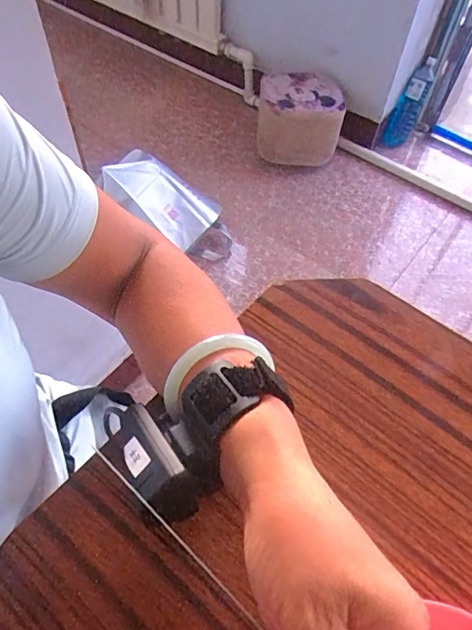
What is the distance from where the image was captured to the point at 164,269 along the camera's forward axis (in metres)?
0.310

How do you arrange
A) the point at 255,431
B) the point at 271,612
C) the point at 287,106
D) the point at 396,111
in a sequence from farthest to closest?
the point at 396,111 > the point at 287,106 > the point at 255,431 > the point at 271,612

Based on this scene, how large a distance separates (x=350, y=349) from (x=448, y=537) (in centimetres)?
13.4

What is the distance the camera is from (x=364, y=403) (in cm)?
31.9

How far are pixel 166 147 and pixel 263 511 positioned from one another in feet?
5.729

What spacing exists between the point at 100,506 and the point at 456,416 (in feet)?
0.792

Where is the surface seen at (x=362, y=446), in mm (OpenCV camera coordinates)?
(84, 87, 302)

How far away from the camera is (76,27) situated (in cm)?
204.2

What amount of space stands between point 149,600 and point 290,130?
1.469 metres

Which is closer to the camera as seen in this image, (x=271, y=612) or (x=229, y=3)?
(x=271, y=612)

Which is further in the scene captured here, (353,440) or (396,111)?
(396,111)

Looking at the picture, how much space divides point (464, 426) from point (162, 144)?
1686 millimetres

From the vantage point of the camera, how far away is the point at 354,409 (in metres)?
0.317

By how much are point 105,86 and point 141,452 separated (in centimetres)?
205.7

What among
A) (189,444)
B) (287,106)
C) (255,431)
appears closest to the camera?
(255,431)

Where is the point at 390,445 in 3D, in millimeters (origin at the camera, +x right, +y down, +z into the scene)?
(102, 86, 302)

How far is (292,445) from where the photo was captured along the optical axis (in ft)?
0.709

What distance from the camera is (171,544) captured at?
26.5 cm

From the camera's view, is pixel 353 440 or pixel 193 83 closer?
pixel 353 440

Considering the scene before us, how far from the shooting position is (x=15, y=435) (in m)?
0.245

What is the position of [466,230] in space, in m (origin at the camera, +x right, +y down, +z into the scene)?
(0.751, -0.273, 1.489)

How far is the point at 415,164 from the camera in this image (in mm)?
1817

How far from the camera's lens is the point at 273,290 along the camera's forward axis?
1.222 ft
